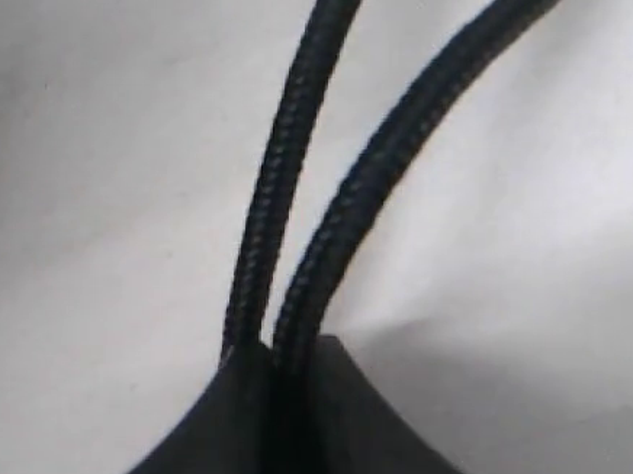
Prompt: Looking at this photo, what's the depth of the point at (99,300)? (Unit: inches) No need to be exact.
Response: Depth: 7 inches.

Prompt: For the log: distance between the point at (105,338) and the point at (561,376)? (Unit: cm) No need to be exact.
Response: The distance is about 10 centimeters.

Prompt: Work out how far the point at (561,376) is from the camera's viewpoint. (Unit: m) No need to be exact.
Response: 0.13 meters, roughly.

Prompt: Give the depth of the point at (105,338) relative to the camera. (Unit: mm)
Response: About 171 millimeters from the camera.

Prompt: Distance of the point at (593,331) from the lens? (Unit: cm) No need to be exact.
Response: Somewhere near 13 centimeters.

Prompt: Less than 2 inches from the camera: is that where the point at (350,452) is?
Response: no

